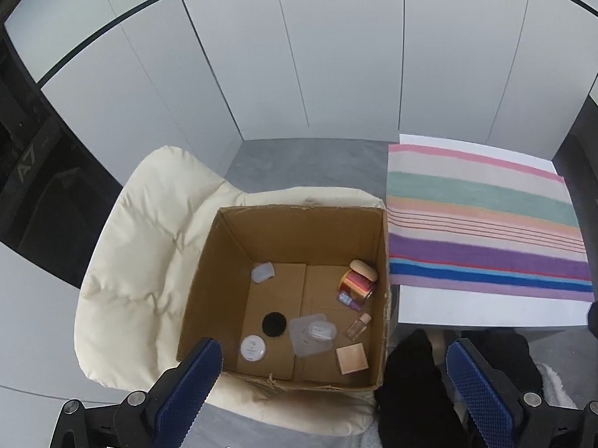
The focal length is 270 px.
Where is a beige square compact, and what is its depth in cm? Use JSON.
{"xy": [351, 359], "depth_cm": 48.7}
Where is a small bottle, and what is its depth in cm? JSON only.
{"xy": [359, 325], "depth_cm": 55.2}
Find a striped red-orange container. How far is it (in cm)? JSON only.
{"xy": [356, 284], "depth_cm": 53.8}
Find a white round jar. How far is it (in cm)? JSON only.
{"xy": [252, 347], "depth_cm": 53.4}
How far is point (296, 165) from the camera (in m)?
1.320
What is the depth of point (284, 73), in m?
1.019
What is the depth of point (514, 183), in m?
0.620
